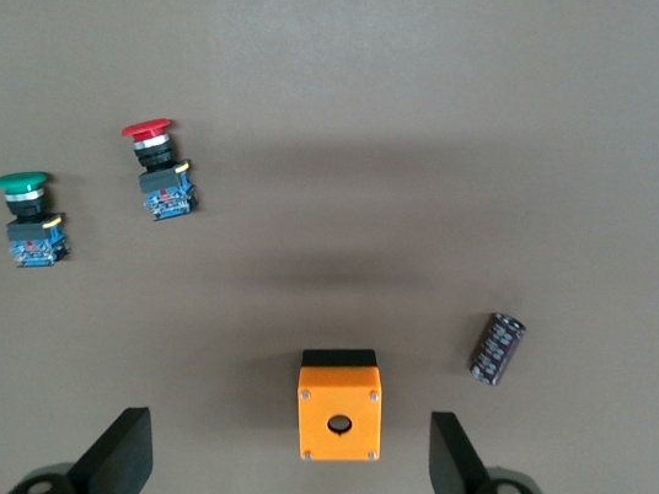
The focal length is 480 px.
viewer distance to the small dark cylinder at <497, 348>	44 cm.
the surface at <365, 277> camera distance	44 cm.
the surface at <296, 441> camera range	50 cm.
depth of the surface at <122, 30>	37 cm.
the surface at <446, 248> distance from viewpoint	43 cm.
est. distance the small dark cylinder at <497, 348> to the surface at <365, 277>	14 cm.
